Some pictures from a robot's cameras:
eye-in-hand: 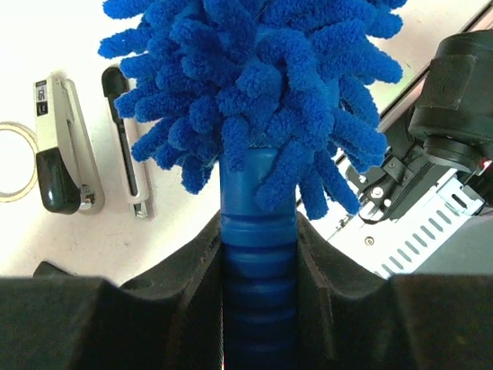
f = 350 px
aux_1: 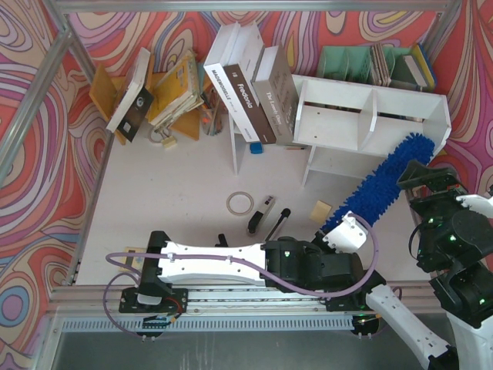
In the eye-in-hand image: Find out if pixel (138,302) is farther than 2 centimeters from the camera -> yes
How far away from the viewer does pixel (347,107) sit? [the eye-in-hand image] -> about 11.3 centimeters
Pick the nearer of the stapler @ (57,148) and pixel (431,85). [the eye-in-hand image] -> pixel (431,85)
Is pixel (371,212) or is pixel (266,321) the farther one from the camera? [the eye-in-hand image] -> pixel (371,212)
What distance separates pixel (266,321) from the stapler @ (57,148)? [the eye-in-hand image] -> about 33.0 centimeters
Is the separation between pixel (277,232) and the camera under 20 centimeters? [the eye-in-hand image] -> yes
